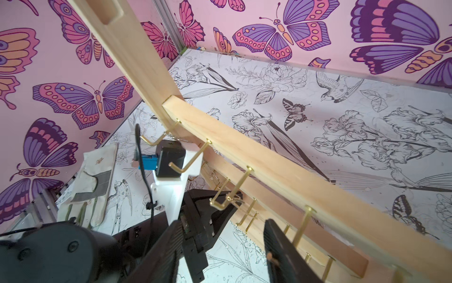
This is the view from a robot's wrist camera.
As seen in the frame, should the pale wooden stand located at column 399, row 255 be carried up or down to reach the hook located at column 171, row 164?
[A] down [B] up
B
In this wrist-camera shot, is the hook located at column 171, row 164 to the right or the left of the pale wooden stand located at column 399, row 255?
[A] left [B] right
A
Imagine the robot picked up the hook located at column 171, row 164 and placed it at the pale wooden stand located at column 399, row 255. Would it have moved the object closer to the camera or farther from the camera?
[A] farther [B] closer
B
